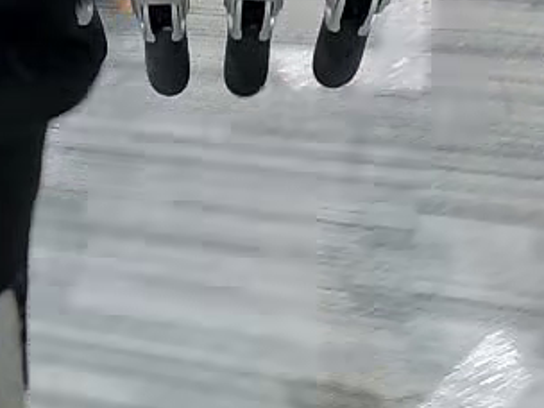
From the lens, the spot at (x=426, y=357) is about sixty centimetres away.
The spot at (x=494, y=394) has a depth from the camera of fifty-nine centimetres.
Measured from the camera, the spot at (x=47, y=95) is six centimetres away.
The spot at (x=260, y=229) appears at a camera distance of sixty-one centimetres.
